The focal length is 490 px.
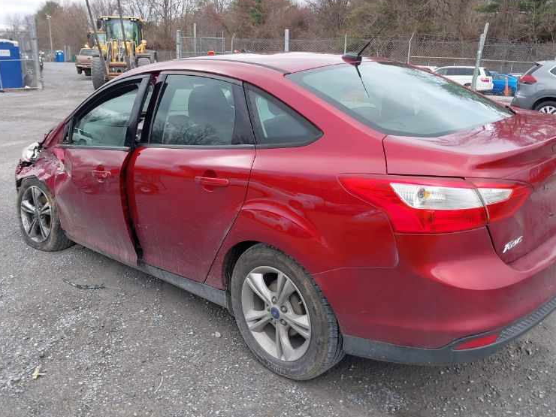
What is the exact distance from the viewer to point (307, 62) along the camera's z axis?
290 centimetres

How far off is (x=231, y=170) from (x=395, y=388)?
1391mm

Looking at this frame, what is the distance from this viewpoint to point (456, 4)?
30938mm

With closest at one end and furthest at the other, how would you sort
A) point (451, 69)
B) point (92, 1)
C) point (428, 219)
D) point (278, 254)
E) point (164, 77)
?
point (428, 219) → point (278, 254) → point (164, 77) → point (451, 69) → point (92, 1)

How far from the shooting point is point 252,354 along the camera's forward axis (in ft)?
9.20

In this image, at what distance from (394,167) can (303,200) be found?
435 mm

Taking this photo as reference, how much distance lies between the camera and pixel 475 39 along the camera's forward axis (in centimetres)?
2920

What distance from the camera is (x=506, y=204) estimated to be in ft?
6.51

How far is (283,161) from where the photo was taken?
234 cm

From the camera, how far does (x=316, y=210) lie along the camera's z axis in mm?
2174

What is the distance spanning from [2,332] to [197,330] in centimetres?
120

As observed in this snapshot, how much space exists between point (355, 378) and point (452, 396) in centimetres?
48

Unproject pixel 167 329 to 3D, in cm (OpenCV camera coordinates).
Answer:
(-69, 76, 310)

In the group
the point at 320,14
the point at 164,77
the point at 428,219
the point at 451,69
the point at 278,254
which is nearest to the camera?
the point at 428,219

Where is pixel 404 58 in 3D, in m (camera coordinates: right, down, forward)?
(5.30, -6.26, 20.57)

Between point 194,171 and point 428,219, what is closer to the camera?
point 428,219

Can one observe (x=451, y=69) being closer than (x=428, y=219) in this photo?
No

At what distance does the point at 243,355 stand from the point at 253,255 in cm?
68

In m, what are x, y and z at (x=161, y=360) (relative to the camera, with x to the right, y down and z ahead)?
(-0.65, 0.85, 2.79)

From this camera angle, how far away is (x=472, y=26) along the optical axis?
98.6 feet

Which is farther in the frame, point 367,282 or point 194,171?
point 194,171

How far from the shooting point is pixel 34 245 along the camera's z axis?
4.36m

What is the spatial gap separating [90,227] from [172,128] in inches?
44.4
